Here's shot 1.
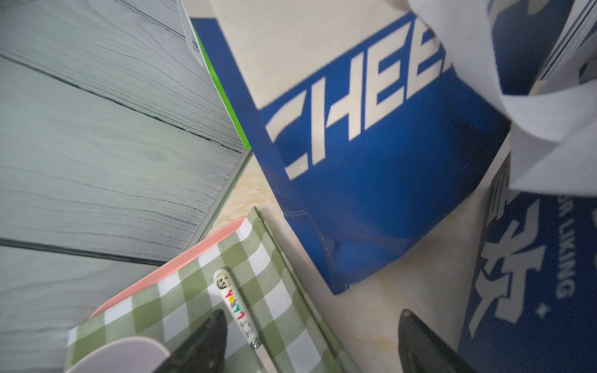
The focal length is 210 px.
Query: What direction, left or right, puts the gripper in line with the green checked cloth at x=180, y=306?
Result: Left.
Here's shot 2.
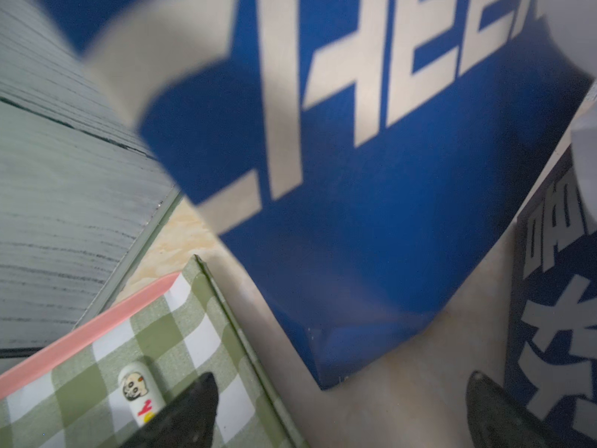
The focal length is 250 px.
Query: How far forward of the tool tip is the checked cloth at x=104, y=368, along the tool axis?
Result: 1.6 inches.
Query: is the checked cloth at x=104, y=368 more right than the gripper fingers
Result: No.
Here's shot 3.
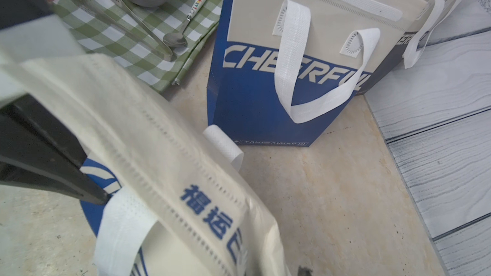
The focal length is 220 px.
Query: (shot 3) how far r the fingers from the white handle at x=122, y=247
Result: 3.3 inches.
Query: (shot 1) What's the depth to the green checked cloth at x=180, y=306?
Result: 7.7 inches.
